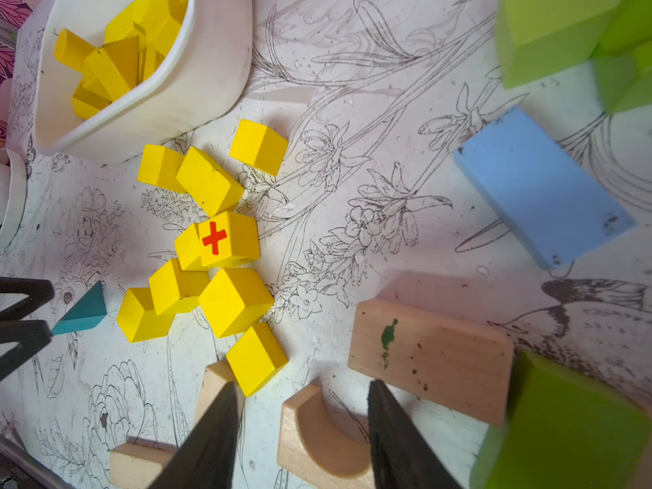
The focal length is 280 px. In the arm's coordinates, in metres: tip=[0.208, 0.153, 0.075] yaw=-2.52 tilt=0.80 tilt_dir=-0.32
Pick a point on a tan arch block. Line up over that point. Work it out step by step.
Tan arch block: at (323, 438)
Where the gripper would land: (348, 369)
Offset right in the picture ≈ -0.021 m
Offset up in the picture ≈ -0.039 m
Picture right, in the arm's axes = (cos(yaw), sin(yaw)) = (cos(-2.52), sin(-2.52)) = (-0.813, -0.582)
Picture up, in the arm's axes = (-sin(yaw), cos(yaw)) = (0.582, -0.813)
Move = offset right × picture right + offset up × picture up = -0.021 × (-0.813, -0.582) + (-0.039) × (0.582, -0.813) = (-0.006, 0.044) m
New position = tip + move = (0.208, 0.153) + (-0.006, 0.044) = (0.202, 0.197) m
Length of the move = √((-0.006)² + 0.044²) = 0.044 m
Lined up already (within 0.02 m)? 0.044 ≥ 0.02, so no
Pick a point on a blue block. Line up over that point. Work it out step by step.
Blue block: at (540, 187)
Where the gripper would land: (348, 369)
Offset right in the picture ≈ 0.078 m
Offset up in the picture ≈ 0.072 m
Picture right, in the arm's axes = (cos(yaw), sin(yaw)) = (cos(-2.52), sin(-2.52)) = (-0.813, -0.582)
Picture up, in the arm's axes = (-sin(yaw), cos(yaw)) = (0.582, -0.813)
Move = offset right × picture right + offset up × picture up = 0.078 × (-0.813, -0.582) + 0.072 × (0.582, -0.813) = (-0.022, -0.104) m
New position = tip + move = (0.208, 0.153) + (-0.022, -0.104) = (0.186, 0.049) m
Length of the move = √((-0.022)² + (-0.104)²) = 0.106 m
Lined up already (within 0.02 m)? 0.106 ≥ 0.02, so no
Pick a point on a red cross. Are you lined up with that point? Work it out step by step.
Red cross: at (212, 238)
Where the gripper would land: (348, 369)
Offset right in the picture ≈ -0.092 m
Offset up in the picture ≈ 0.064 m
Picture right, in the arm's axes = (cos(yaw), sin(yaw)) = (cos(-2.52), sin(-2.52)) = (-0.813, -0.582)
Picture up, in the arm's axes = (-sin(yaw), cos(yaw)) = (0.582, -0.813)
Move = offset right × picture right + offset up × picture up = -0.092 × (-0.813, -0.582) + 0.064 × (0.582, -0.813) = (0.112, 0.002) m
New position = tip + move = (0.208, 0.153) + (0.112, 0.002) = (0.320, 0.155) m
Length of the move = √(0.112² + 0.002²) = 0.112 m
Lined up (within 0.02 m)? 0.112 ≥ 0.02, so no
